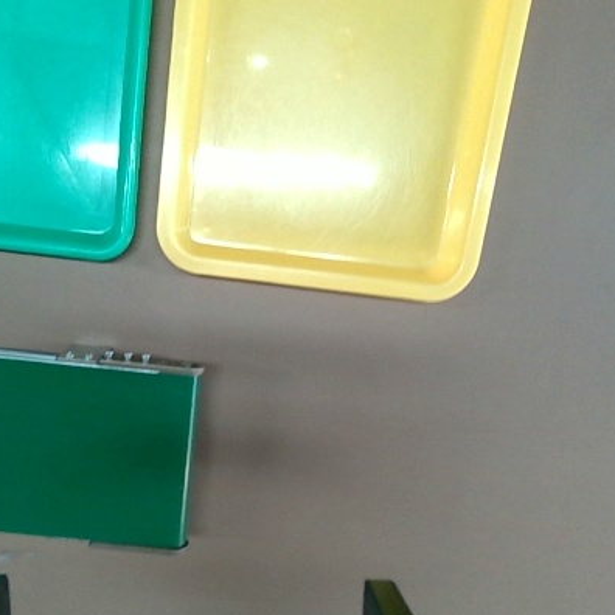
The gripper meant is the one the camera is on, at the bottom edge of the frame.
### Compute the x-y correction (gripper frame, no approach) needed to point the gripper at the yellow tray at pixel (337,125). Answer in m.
Go 0.101 metres to the right and 0.226 metres up.

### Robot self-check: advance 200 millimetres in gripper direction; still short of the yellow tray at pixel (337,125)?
yes

